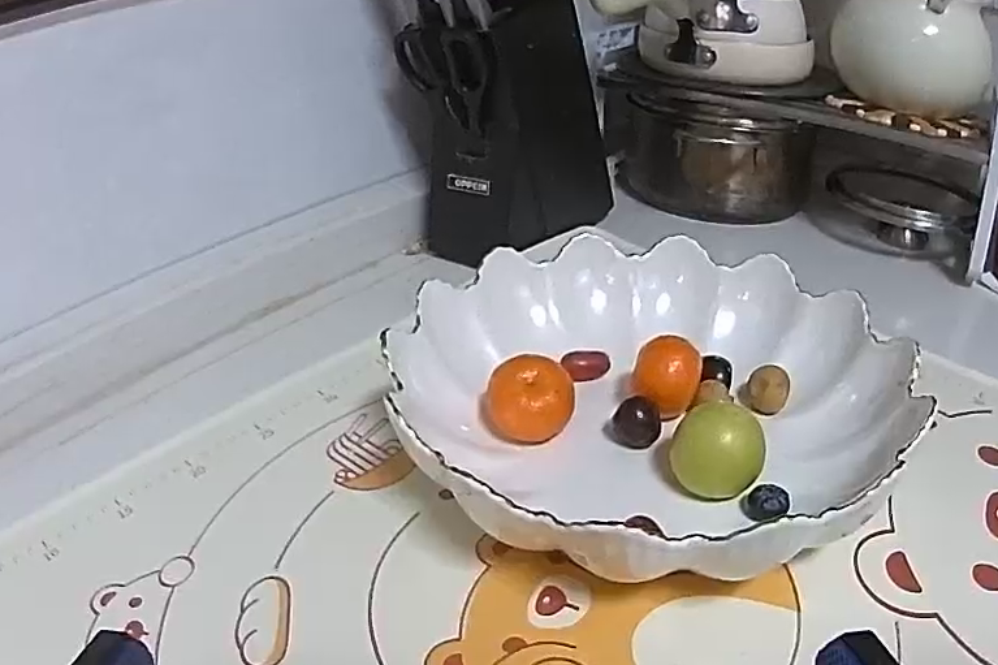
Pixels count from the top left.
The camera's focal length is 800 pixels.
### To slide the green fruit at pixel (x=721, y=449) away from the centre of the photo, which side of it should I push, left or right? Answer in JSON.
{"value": "left"}

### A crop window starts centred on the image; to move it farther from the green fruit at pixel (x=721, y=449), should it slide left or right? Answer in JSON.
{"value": "left"}

